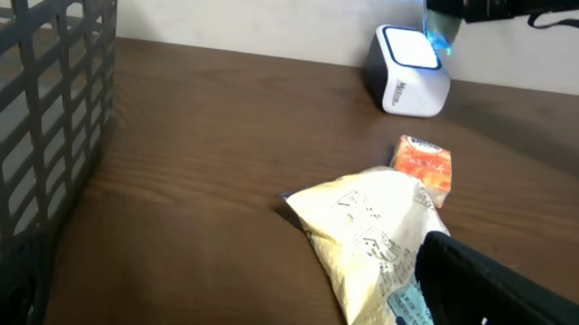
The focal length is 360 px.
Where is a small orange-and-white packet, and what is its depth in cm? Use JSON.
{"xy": [422, 159], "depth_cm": 34.5}
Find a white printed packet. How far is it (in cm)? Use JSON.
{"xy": [367, 215], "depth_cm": 26.5}
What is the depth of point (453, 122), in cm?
48.8
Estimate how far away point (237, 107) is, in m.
0.446
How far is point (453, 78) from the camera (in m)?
0.612
